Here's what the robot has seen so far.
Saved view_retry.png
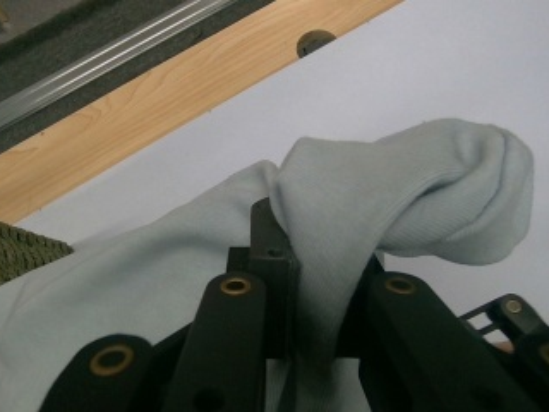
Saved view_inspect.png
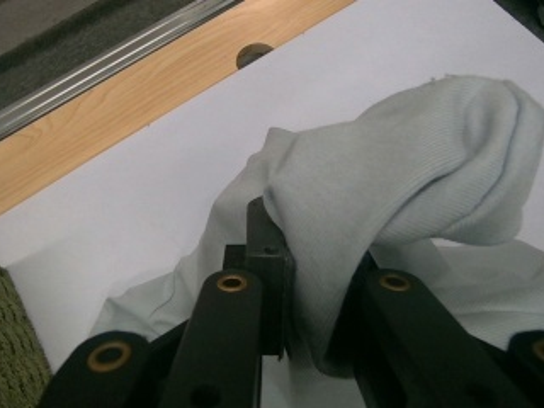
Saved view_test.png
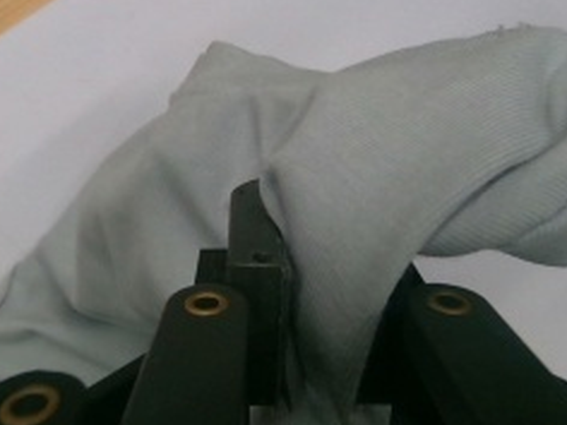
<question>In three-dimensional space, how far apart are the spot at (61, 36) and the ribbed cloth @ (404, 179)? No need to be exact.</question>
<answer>312 millimetres.</answer>
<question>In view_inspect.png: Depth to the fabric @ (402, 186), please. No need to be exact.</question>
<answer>80 millimetres.</answer>
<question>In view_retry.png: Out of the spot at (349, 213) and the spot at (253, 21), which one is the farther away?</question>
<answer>The spot at (253, 21).</answer>
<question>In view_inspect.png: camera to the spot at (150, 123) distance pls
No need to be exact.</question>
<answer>406 millimetres.</answer>
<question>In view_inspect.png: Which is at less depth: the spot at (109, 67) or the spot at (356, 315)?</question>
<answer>The spot at (356, 315).</answer>
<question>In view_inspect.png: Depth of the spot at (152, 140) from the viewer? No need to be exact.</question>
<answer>375 millimetres.</answer>
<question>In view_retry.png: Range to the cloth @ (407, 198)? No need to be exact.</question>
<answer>80 millimetres.</answer>
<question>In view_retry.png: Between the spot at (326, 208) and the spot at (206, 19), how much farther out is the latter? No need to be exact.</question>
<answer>1124 millimetres.</answer>
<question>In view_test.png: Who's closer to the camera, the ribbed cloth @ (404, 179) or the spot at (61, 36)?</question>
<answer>The ribbed cloth @ (404, 179).</answer>
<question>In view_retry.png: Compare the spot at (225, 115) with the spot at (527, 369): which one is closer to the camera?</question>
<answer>The spot at (527, 369).</answer>
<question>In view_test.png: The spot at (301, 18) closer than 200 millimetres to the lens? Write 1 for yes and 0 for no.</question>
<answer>0</answer>
